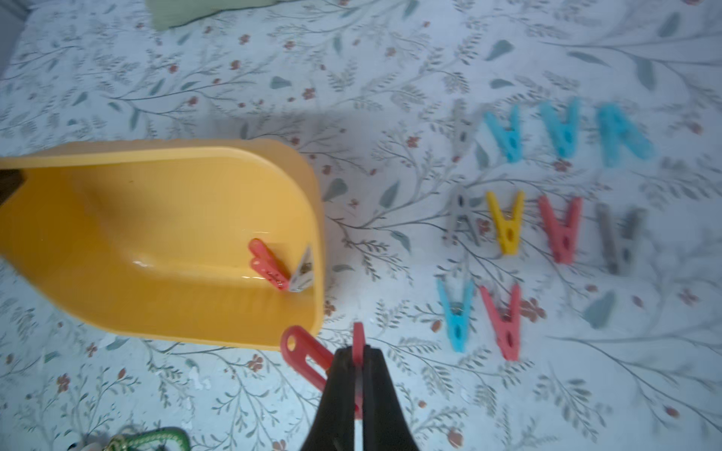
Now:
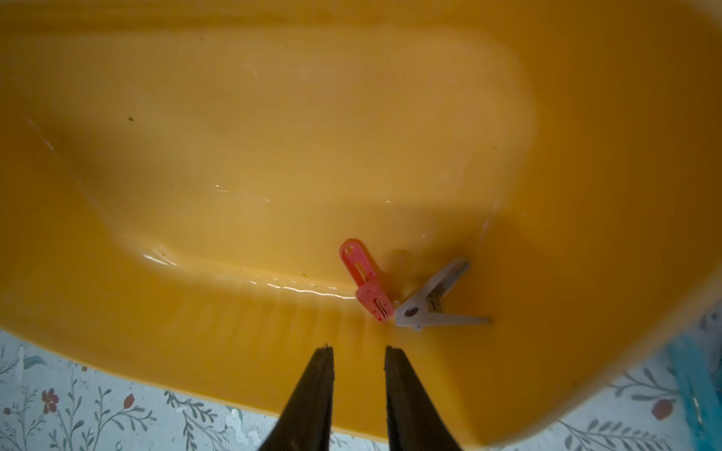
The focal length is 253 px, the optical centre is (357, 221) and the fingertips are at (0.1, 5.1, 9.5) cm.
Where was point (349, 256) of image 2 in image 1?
[254, 248]
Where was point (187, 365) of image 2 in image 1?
[162, 326]
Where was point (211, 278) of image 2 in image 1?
[178, 274]
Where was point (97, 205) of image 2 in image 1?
[112, 233]
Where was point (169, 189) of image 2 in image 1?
[156, 221]
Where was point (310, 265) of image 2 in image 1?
[240, 261]
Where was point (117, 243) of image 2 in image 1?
[122, 257]
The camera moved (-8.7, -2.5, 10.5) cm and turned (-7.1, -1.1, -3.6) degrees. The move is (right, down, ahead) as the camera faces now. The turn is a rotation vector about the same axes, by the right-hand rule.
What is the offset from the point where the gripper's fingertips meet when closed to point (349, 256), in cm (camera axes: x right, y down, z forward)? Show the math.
In image 1: (254, 248)
Lens distortion: small
With the camera's turn undone = (254, 248) rotated by (7.1, 1.1, 3.6) degrees = (260, 210)
Shift in x = 260 - 349 = -89 px
Pixels from centre = 260 - 357 = -97 px
Depth = (focal length * move right - pixels from centre * move ahead) / shift = (253 * (-8.7) - (-97) * 10.5) / (-89) = (-2201.1 - (-1018.5)) / (-89) = -1182.6 / (-89) = 13.3 cm
Right of the camera = (x - centre x) * depth / focal length = (349 - 357) * 13.3 / 253 = -0.4 cm
Down from the camera = (y - centre y) * depth / focal length = (256 - 221) * 13.3 / 253 = 1.8 cm
From the fingertips = (right, down, depth) - fingertips = (-0.4, 1.8, 13.3) - (0.1, 5.1, 9.5) = (-0.5, -3.3, 3.8) cm
Between the fingers? no
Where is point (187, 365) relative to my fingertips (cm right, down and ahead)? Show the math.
In image 1: (162, 326)
Lens distortion: small
With the camera's turn undone = (162, 326) rotated by (7.1, 1.1, 3.6) degrees = (172, 278)
Shift in y = 278 - 365 = -87 px
Pixels from centre = 278 - 221 = 57 px
Depth = (focal length * move down - pixels from centre * move ahead) / shift = (253 * (-2.5) - 57 * 10.5) / (-87) = (-632.5 - 598.5) / (-87) = -1231 / (-87) = 14.1 cm
Right of the camera: about -9.5 cm
Down from the camera: about 7.5 cm
From the fingertips = (right, down, depth) - fingertips = (-9.5, 7.5, 14.1) - (0.1, 5.1, 9.5) = (-9.6, 2.4, 4.6) cm
Between the fingers? no
